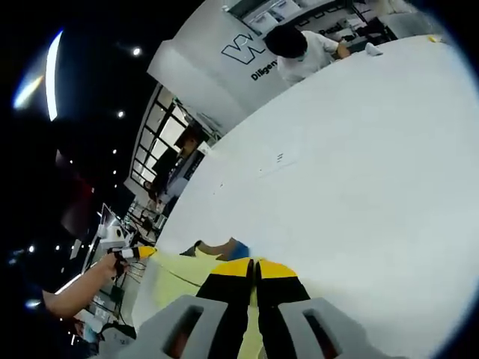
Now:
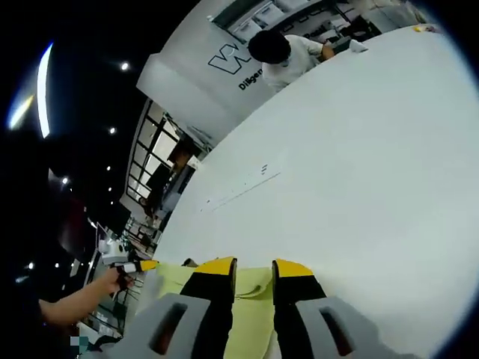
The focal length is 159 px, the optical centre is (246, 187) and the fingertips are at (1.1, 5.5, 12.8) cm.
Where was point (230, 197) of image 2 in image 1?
[241, 183]
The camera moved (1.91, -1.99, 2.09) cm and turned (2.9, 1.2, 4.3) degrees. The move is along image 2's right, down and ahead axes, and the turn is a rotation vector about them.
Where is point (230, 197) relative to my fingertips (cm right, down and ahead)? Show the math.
In image 1: (241, 183)
Lens distortion: small
Without the rotation = (241, 183) rotated by (-2.9, -1.2, -4.3) degrees = (238, 192)
Disparity in x = 238 − 230 = 8 px, too small to triangulate
Estimated depth ≈ 38.8 cm
Right of the camera ≈ -4.1 cm
Down from the camera ≈ 2.6 cm
From the fingertips = (right, down, depth) − fingertips = (-4.1, 2.6, 38.8) − (1.1, 5.5, 12.8) = (-5.2, -2.9, 26.0) cm
If I closed now, would that point be between the fingertips? no
